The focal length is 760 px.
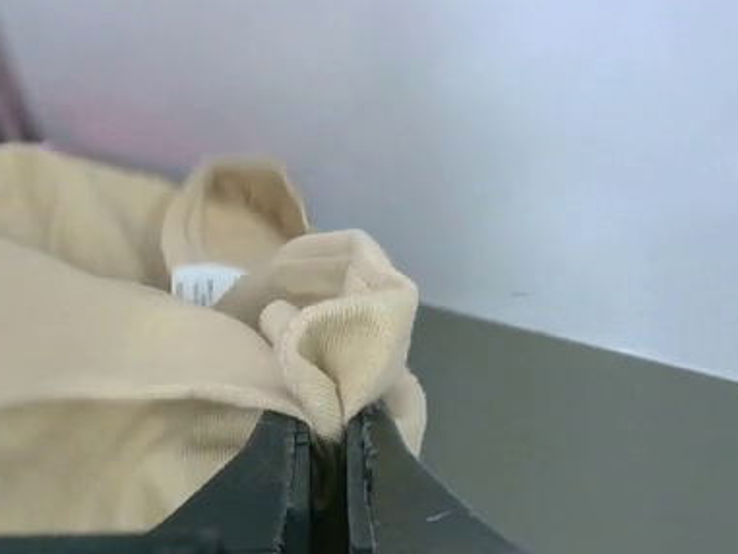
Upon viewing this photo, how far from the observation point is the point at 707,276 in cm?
45.9

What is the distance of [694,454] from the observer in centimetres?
52.1

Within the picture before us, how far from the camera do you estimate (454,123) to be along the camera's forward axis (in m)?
0.398

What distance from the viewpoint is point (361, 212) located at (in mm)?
483

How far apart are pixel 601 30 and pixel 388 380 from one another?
10.17 inches

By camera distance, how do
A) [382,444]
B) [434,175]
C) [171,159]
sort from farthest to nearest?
1. [171,159]
2. [434,175]
3. [382,444]

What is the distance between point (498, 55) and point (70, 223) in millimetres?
227

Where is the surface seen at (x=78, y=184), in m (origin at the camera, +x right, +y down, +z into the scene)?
(-0.152, -0.048, 0.389)

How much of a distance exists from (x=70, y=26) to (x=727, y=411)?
0.491m

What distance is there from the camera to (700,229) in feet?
1.396

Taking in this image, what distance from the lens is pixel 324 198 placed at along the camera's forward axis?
18.88 inches

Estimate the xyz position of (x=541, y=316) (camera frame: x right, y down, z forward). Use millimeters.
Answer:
(121, 28, 540)

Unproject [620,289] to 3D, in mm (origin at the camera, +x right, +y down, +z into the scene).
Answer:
(160, 8, 491)

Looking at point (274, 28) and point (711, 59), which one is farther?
point (274, 28)

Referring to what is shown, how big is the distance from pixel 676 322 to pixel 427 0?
287 mm

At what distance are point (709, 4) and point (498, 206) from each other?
16.3cm

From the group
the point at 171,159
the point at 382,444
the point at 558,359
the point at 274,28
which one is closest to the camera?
the point at 382,444

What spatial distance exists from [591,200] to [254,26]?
0.203m

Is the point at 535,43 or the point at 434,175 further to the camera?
the point at 434,175

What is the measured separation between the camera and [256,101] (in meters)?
0.418

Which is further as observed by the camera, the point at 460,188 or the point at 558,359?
the point at 558,359

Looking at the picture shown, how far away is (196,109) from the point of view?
434mm

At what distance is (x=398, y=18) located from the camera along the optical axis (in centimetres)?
35.0
